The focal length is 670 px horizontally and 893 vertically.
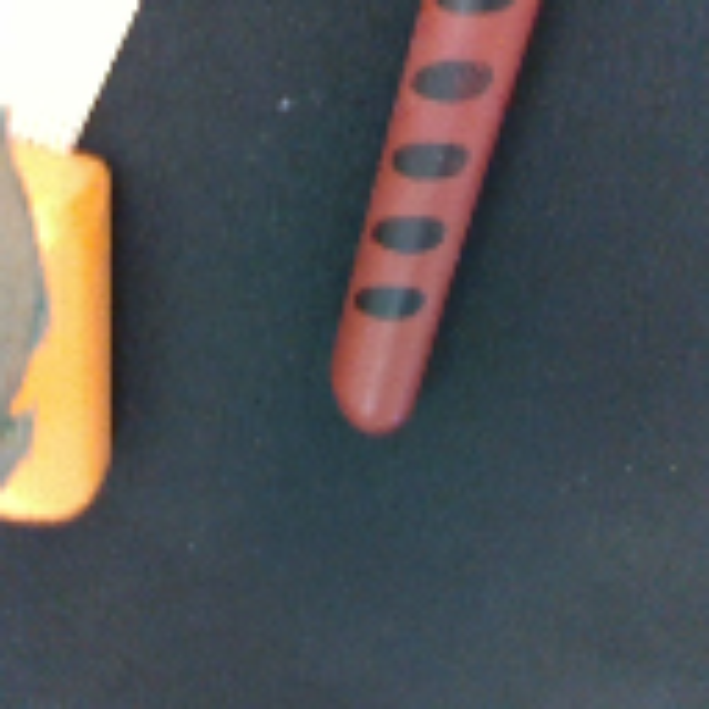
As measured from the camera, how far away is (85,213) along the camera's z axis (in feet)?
0.418

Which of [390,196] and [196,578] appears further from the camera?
[196,578]

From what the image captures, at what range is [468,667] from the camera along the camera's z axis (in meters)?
0.183

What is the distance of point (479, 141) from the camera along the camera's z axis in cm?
12.1

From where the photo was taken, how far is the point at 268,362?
15.2 cm

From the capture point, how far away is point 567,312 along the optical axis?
5.68 inches

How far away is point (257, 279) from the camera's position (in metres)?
0.145

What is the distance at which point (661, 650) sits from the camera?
0.177m

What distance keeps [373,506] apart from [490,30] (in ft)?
0.284

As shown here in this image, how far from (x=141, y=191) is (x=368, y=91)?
0.160 feet

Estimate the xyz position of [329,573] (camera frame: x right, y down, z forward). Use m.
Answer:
(-0.006, 0.041, 0.173)

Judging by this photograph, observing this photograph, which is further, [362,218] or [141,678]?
[141,678]

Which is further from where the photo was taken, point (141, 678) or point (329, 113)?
point (141, 678)

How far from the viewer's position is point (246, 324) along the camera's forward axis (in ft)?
0.487

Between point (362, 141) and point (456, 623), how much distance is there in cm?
9.8

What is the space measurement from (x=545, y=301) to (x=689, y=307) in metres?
0.029

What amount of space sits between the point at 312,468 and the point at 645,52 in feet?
0.314

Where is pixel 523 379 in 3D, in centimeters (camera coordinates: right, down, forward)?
(3.8, 0.3, 15.1)

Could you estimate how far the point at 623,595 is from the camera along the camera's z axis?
0.561 feet

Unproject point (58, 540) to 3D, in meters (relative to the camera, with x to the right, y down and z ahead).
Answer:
(-0.075, 0.034, 0.173)

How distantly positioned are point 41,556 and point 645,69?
0.534 ft
